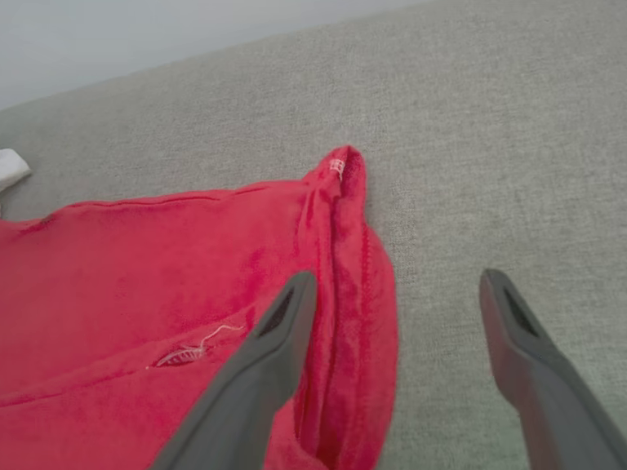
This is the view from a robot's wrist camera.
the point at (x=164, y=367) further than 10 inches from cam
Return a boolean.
false
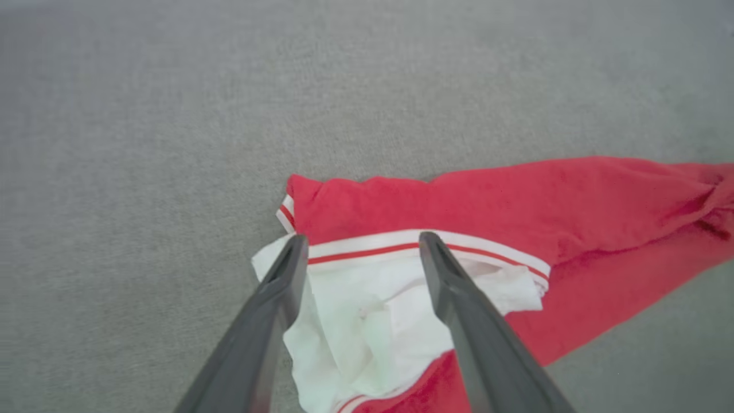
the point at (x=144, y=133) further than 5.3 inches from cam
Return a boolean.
true
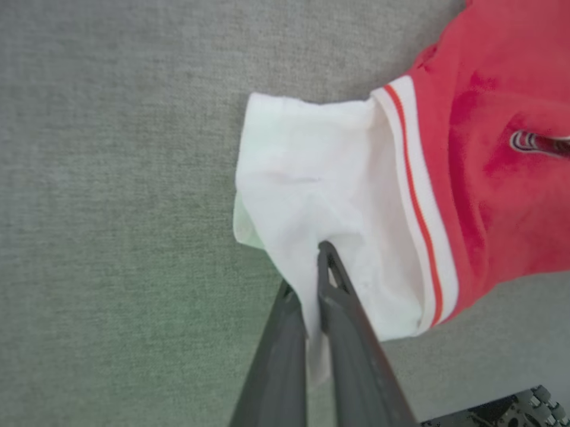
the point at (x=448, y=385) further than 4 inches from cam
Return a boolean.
true
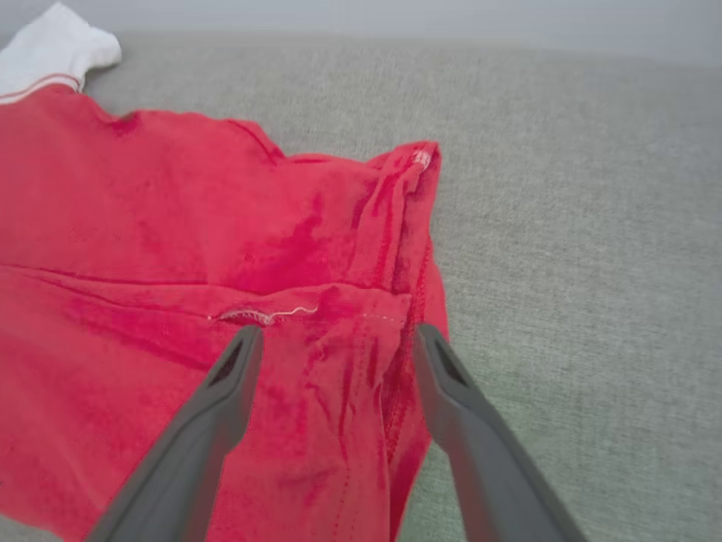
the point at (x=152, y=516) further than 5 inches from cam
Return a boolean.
false
